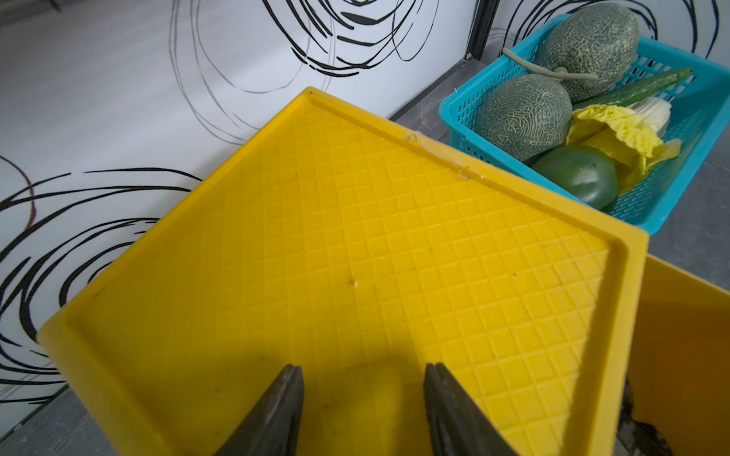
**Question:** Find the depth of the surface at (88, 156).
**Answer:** 22.8 cm

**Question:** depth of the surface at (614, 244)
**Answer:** 11.6 cm

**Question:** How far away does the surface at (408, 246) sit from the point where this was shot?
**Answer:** 12.2 cm

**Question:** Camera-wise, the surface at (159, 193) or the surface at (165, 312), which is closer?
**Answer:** the surface at (165, 312)

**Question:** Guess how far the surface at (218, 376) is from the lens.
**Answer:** 10.0 cm

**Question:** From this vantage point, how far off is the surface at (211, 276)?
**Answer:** 11.9 cm

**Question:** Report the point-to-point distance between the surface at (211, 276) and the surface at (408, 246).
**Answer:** 9.3 cm

